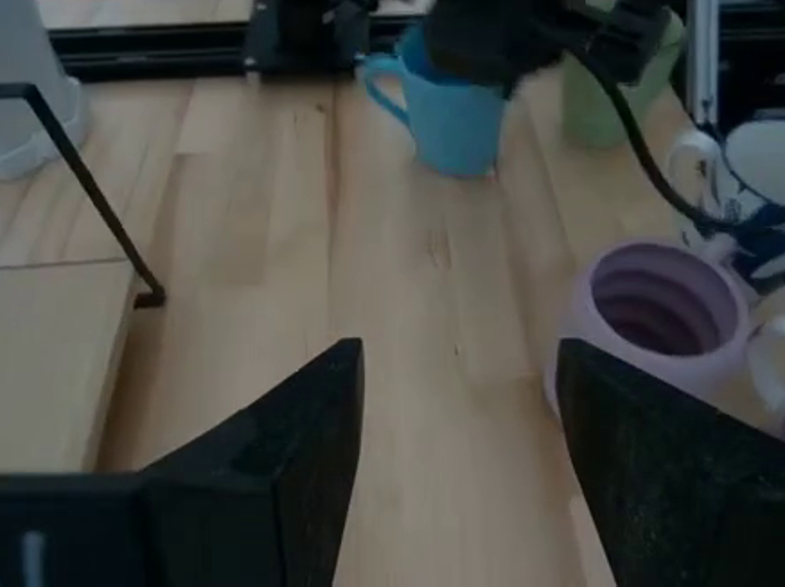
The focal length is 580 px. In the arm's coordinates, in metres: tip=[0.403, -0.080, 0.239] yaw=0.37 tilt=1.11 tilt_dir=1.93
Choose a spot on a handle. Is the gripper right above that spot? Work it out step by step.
Handle: pixel (782, 395)
Where the gripper would land: below the picture
Error right in the picture ≈ 0.203 m
Error up in the picture ≈ 0.117 m
Picture right, in the arm's axes = (cos(yaw), sin(yaw)) = (cos(0.37), sin(0.37)) = (0.932, 0.362)
Picture up, in the arm's axes = (-sin(yaw), cos(yaw)) = (-0.362, 0.932)
Move = error right × picture right + error up × picture up = 0.203 × (0.932, 0.362) + 0.117 × (-0.362, 0.932) = (0.147, 0.183) m
Goal = tip + move = (0.403, -0.080) + (0.147, 0.183) = (0.550, 0.103) m
Distance to move = √(0.147² + 0.183²) = 0.235 m
Lined up (within 0.02 m)? 0.235 ≥ 0.02, so no
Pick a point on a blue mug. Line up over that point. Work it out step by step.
Blue mug: pixel (451, 113)
Where the gripper would land: below the picture
Error right in the picture ≈ 0.017 m
Error up in the picture ≈ 0.325 m
Picture right, in the arm's axes = (cos(yaw), sin(yaw)) = (cos(0.37), sin(0.37)) = (0.932, 0.362)
Picture up, in the arm's axes = (-sin(yaw), cos(yaw)) = (-0.362, 0.932)
Move = error right × picture right + error up × picture up = 0.017 × (0.932, 0.362) + 0.325 × (-0.362, 0.932) = (-0.102, 0.309) m
Goal = tip + move = (0.403, -0.080) + (-0.102, 0.309) = (0.301, 0.229) m
Distance to move = √((-0.102)² + 0.309²) = 0.325 m
Already lined up (within 0.02 m)? 0.325 ≥ 0.02, so no
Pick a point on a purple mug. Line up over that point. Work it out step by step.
Purple mug: pixel (658, 309)
Where the gripper would land: below the picture
Error right in the picture ≈ 0.127 m
Error up in the picture ≈ 0.149 m
Picture right, in the arm's axes = (cos(yaw), sin(yaw)) = (cos(0.37), sin(0.37)) = (0.932, 0.362)
Picture up, in the arm's axes = (-sin(yaw), cos(yaw)) = (-0.362, 0.932)
Move = error right × picture right + error up × picture up = 0.127 × (0.932, 0.362) + 0.149 × (-0.362, 0.932) = (0.064, 0.185) m
Goal = tip + move = (0.403, -0.080) + (0.064, 0.185) = (0.467, 0.105) m
Distance to move = √(0.064² + 0.185²) = 0.196 m
Already lined up (within 0.02 m)? 0.196 ≥ 0.02, so no
